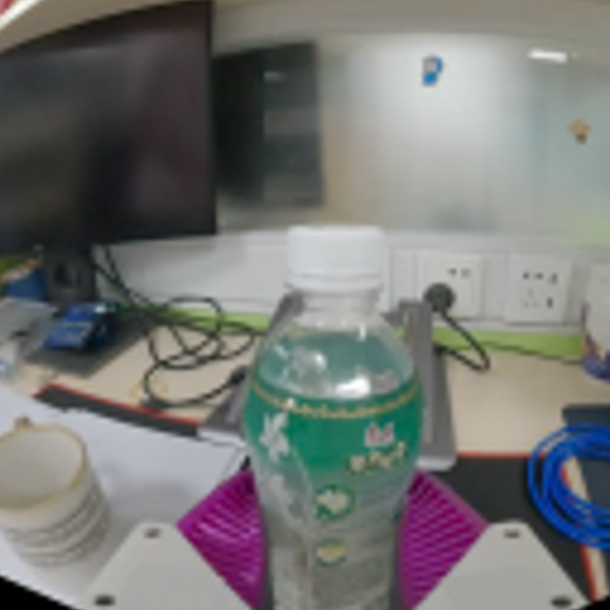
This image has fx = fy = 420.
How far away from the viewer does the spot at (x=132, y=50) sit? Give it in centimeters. Roughly 42.8 cm.
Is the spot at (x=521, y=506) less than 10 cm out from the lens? no
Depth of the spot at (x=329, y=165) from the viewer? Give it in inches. Looks like 20.2 in.
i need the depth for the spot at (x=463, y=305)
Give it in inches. Its depth is about 19.1 in.
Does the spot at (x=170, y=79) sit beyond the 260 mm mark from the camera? yes
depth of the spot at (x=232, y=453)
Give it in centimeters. Close to 33.9 cm.
